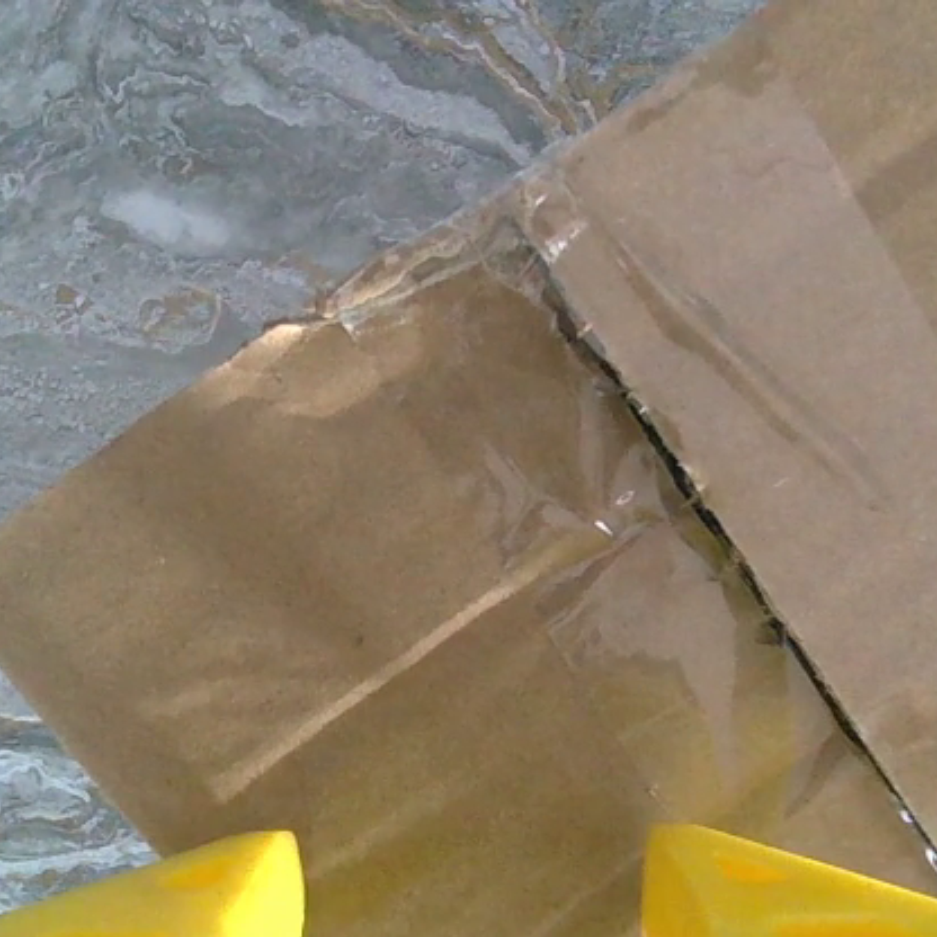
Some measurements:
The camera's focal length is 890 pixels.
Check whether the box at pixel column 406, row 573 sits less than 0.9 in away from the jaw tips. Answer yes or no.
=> No.
